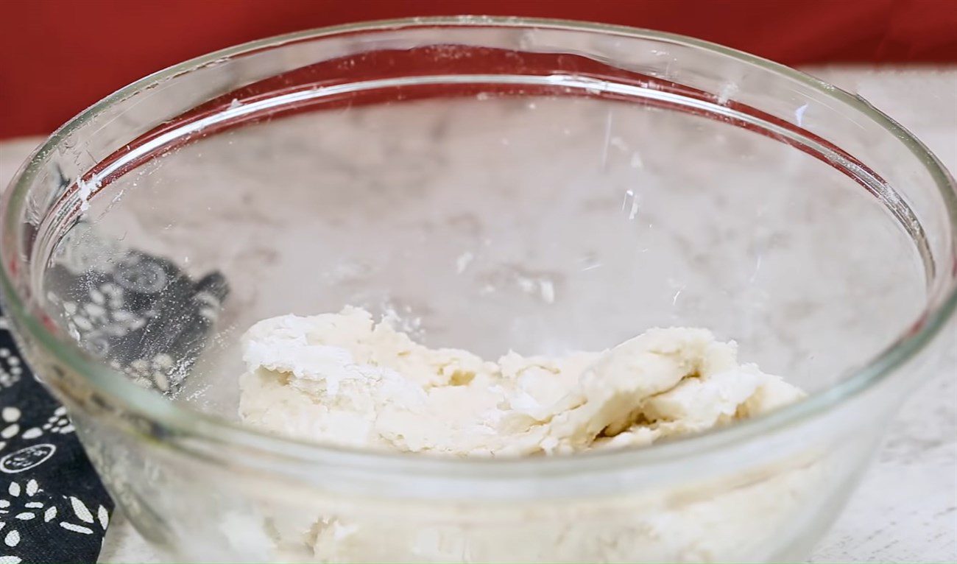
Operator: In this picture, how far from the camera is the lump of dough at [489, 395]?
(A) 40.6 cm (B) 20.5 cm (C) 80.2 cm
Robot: A
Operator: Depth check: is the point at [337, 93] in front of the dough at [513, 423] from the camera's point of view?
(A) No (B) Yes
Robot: A
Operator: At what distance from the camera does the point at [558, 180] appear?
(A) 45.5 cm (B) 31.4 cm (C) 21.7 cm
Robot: A
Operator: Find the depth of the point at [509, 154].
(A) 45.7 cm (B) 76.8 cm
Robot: A
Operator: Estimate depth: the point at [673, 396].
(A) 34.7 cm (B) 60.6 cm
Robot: A
